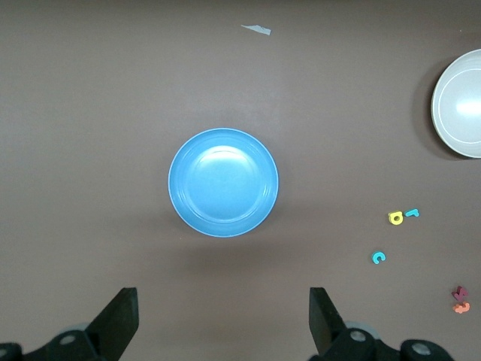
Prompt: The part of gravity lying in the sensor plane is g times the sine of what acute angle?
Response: 5 degrees

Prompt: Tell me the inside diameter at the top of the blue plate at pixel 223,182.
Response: 18.6 cm

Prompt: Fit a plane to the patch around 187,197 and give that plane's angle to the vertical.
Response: 67 degrees

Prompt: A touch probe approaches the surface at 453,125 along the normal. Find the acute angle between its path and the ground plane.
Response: 89 degrees

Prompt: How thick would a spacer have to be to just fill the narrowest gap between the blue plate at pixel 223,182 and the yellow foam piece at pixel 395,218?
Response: 22.6 cm

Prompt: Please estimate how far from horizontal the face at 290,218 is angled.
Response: 0 degrees

